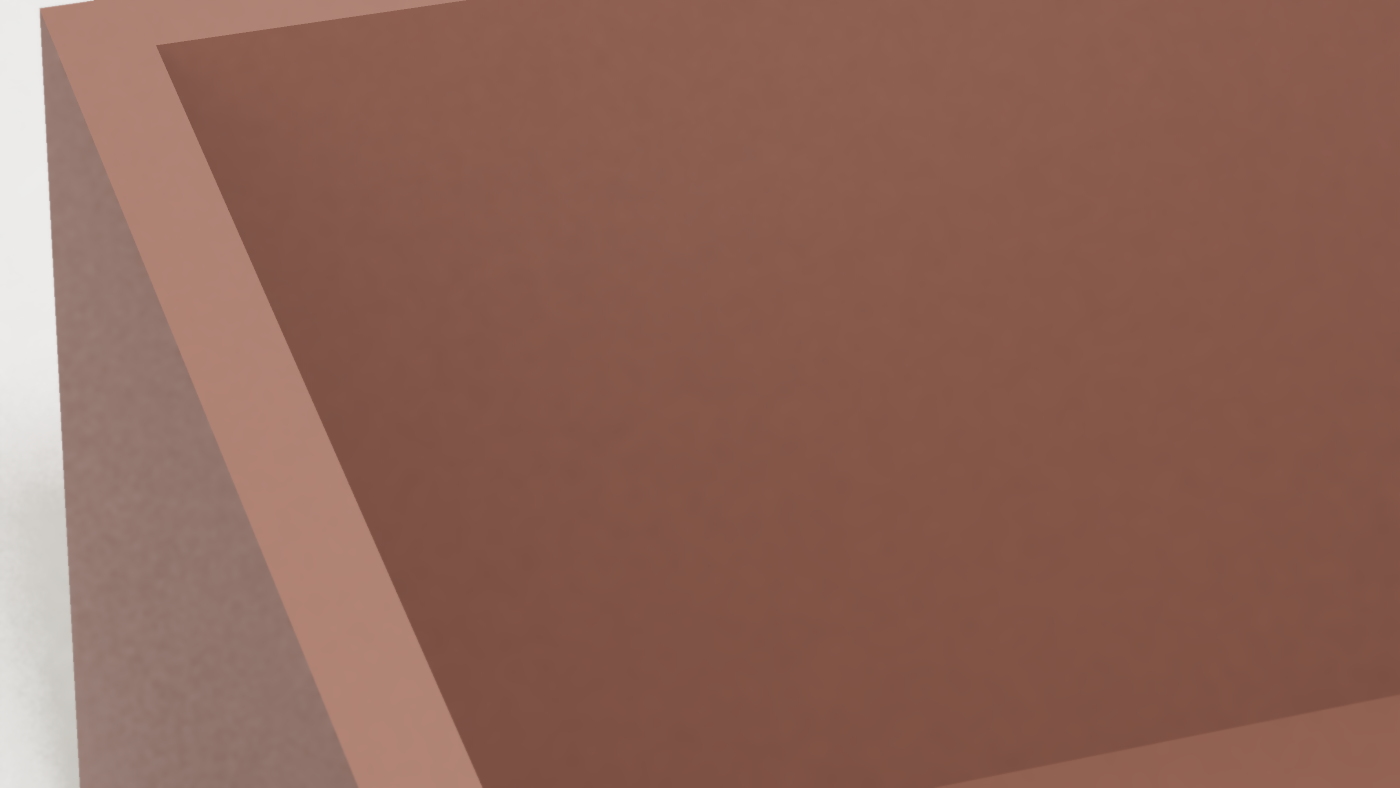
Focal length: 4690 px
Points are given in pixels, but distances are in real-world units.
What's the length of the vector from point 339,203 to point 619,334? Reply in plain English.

About 37mm.

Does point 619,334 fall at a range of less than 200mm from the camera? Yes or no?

No

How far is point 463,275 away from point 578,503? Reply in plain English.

Roughly 35mm.

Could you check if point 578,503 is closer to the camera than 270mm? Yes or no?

No

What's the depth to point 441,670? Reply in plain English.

The camera is 504mm from point 441,670.

